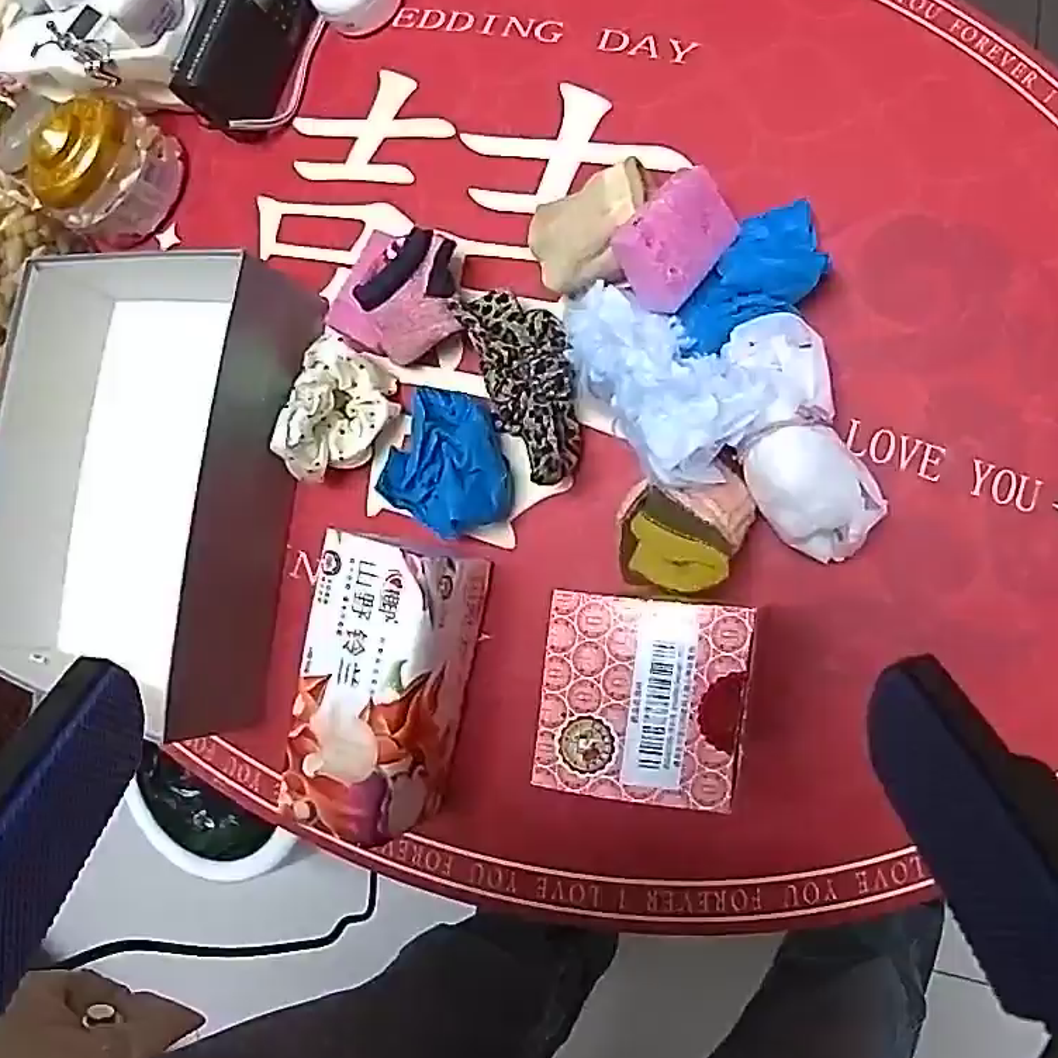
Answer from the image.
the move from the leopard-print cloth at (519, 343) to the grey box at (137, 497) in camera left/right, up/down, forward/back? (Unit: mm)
left by 267, down by 96 and forward by 106
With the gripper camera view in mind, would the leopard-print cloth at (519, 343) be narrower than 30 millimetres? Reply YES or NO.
NO.
